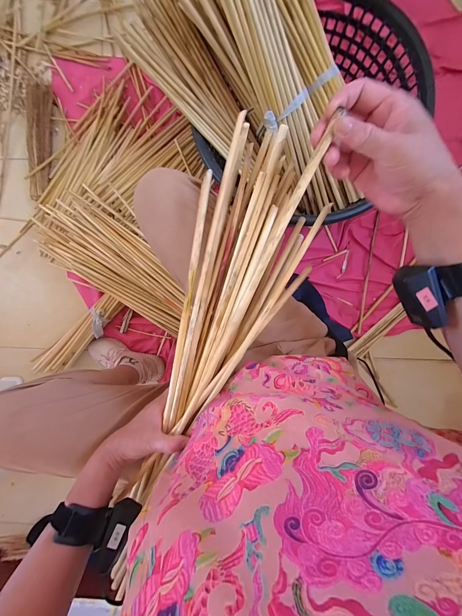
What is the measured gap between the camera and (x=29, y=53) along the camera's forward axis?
0.76 metres

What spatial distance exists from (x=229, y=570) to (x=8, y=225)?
3.482ft

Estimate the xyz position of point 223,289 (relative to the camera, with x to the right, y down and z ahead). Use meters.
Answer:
(-0.009, -0.024, 0.327)

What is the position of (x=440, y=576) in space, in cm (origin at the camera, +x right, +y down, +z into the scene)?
(9.7, 12.4, 11.7)

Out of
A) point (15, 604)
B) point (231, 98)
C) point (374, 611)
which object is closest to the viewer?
point (374, 611)

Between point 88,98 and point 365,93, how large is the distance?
89.5 cm

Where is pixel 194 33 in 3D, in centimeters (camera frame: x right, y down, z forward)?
(-7.1, -52.9, 49.1)

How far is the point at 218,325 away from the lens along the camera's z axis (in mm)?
330

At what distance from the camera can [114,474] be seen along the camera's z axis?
0.34 m

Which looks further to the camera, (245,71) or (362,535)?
(245,71)

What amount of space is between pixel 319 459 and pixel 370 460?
37 millimetres

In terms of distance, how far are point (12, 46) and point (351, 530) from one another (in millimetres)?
1311

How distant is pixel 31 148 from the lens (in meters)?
0.74

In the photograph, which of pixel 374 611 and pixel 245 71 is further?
pixel 245 71

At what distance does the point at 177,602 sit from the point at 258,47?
692 mm

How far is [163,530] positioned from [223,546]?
0.223 ft

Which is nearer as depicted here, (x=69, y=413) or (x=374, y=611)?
(x=374, y=611)

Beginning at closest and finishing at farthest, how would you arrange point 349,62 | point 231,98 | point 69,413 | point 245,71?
point 69,413, point 245,71, point 231,98, point 349,62

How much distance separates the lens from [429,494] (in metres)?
0.14

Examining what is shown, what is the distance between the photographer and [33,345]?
88.5 centimetres

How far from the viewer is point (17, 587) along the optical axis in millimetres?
261

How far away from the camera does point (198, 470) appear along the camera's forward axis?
260 mm

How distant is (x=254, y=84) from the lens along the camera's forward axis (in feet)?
1.57
